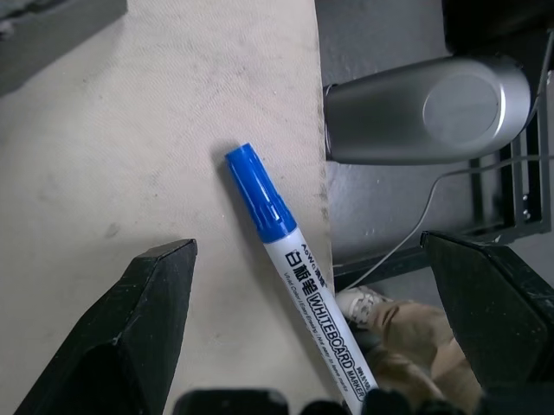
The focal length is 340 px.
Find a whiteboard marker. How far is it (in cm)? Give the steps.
Location: (289, 280)
Edges: (287, 286), (319, 270)
Apparent span = sqrt((319 - 287)**2 + (286 - 270)**2) = 36 px
Physical span ~ 1.3 cm
Depth = focal length * physical span / apparent span = 340 * 1.3 / 36 = 12.3 cm
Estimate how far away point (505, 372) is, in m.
0.069
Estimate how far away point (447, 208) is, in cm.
93.4
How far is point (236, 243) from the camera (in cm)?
11.9
